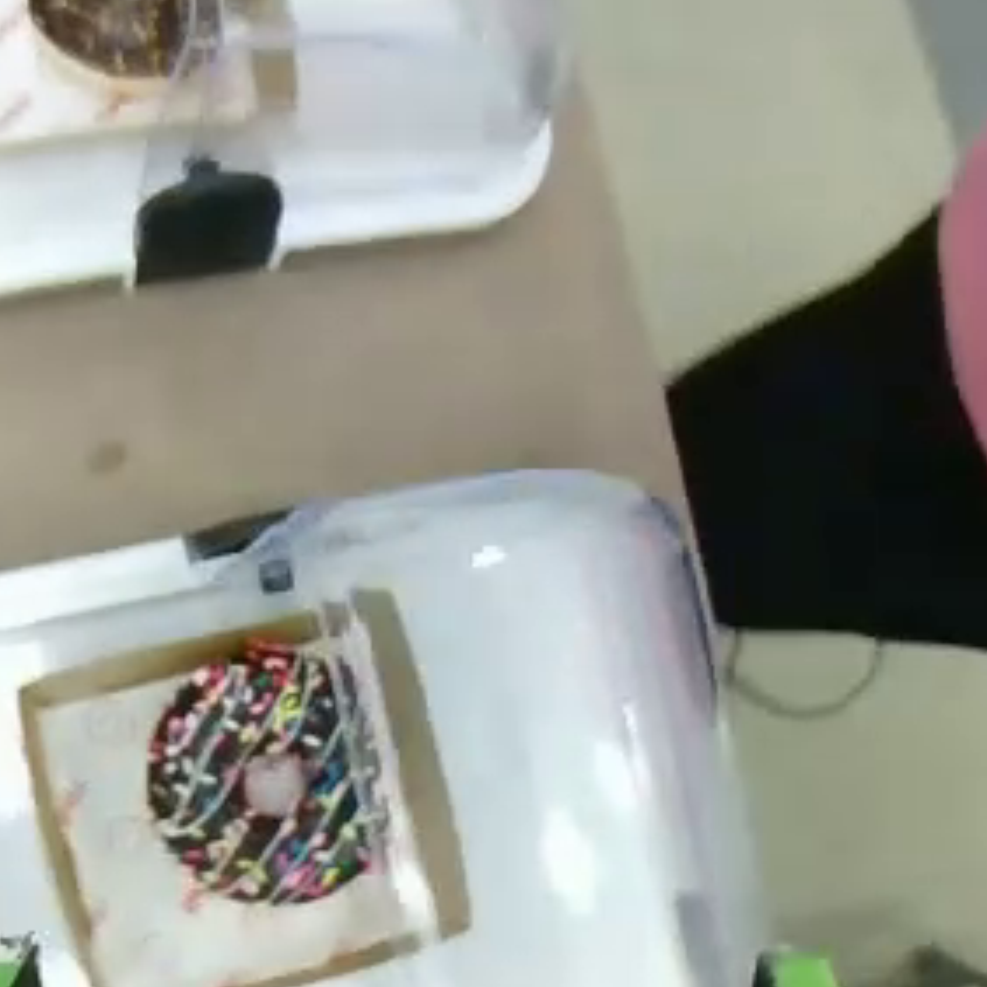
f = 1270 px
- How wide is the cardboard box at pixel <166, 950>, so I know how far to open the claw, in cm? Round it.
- I'd estimate 15cm.
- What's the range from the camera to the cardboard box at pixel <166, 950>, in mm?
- About 454mm from the camera.
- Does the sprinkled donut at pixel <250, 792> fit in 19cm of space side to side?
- Yes
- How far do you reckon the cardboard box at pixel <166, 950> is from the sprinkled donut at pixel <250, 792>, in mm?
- About 69mm.
